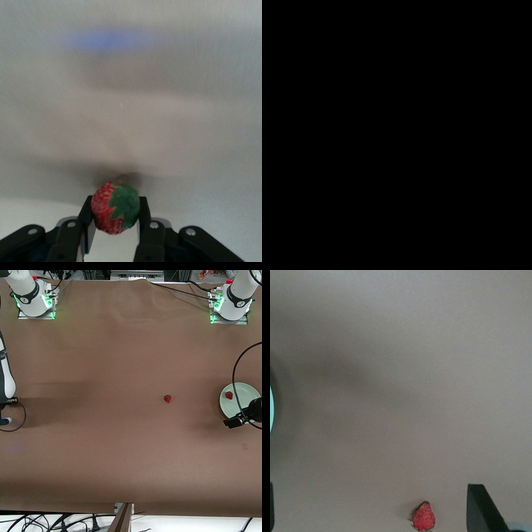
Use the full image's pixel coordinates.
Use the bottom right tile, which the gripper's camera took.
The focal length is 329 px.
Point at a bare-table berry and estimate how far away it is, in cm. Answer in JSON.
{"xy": [423, 516], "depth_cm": 42.9}
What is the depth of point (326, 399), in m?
0.37
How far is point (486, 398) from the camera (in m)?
0.41
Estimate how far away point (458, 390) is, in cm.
39.9
